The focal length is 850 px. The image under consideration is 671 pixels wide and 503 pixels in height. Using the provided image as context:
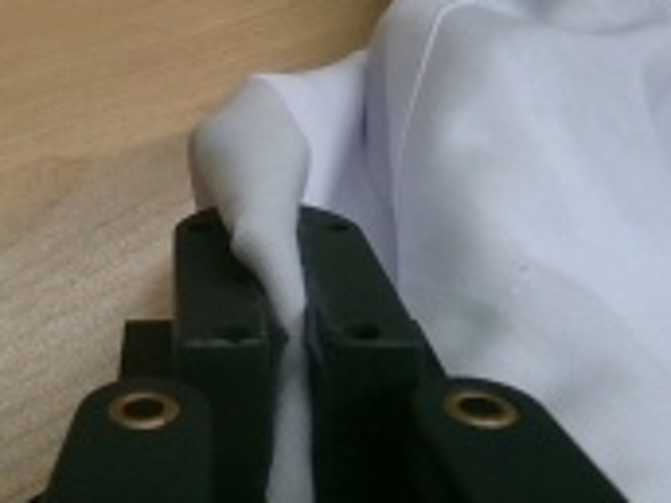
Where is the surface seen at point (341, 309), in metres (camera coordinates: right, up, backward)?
(0.000, -0.006, -0.085)

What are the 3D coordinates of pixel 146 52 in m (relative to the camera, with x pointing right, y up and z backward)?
(-0.039, 0.041, -0.171)

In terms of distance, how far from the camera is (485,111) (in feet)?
0.43

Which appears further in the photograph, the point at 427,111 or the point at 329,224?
the point at 427,111

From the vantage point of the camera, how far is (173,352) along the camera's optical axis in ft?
0.26

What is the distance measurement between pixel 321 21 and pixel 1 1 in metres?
0.07

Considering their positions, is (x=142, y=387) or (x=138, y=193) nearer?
(x=142, y=387)

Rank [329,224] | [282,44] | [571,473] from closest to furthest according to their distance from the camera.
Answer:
[571,473], [329,224], [282,44]

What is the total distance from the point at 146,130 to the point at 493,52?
0.213ft

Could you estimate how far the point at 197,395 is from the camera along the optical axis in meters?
0.07

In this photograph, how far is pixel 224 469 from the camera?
0.267 ft

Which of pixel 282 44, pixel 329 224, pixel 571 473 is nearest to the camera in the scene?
pixel 571 473

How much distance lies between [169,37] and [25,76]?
0.03m

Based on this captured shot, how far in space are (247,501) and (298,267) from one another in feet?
0.09

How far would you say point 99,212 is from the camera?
148 millimetres

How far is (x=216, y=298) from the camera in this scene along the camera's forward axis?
0.09 m

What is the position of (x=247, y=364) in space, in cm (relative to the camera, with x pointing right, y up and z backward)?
(-0.8, -1.1, -8.0)

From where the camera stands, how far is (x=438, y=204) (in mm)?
125

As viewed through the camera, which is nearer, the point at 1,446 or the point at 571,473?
the point at 571,473

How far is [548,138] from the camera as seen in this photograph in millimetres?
132

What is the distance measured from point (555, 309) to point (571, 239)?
0.01 metres

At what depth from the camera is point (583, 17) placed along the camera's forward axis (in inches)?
6.49

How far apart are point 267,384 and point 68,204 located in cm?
7.9
